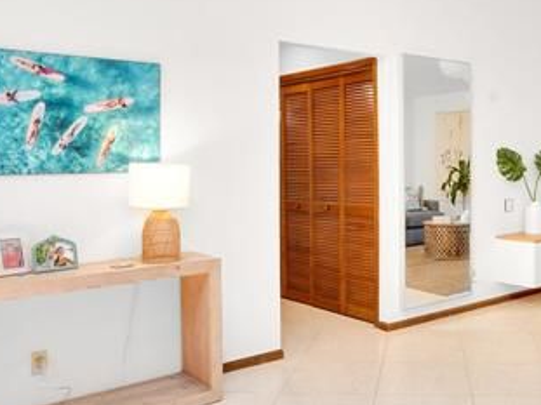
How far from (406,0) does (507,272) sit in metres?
2.50

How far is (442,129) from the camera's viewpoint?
5057 millimetres

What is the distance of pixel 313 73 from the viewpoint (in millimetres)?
5503

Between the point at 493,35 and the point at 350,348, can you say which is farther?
the point at 493,35

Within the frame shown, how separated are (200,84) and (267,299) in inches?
57.0

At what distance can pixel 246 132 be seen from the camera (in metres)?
4.16

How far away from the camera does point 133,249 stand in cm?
381

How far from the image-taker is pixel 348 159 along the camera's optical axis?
516cm

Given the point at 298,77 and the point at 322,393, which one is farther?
the point at 298,77

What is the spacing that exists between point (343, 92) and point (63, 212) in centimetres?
246

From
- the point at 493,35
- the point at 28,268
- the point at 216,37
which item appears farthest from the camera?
the point at 493,35

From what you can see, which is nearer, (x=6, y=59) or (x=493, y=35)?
(x=6, y=59)

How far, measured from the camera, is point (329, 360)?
14.2ft

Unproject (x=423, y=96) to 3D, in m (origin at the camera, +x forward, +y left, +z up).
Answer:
(4.94, -1.23, 0.85)

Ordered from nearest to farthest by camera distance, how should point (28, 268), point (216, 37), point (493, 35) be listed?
point (28, 268), point (216, 37), point (493, 35)

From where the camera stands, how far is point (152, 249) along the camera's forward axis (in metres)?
3.61

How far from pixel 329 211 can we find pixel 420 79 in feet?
4.46

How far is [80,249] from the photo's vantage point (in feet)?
12.0

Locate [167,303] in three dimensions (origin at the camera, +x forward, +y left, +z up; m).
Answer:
(3.95, 0.55, -0.57)

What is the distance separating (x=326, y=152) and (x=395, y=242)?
3.36ft

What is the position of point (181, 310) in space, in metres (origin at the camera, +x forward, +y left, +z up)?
(3.99, 0.48, -0.62)

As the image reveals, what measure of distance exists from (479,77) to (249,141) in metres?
2.32

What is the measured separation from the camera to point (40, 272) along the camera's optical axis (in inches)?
131
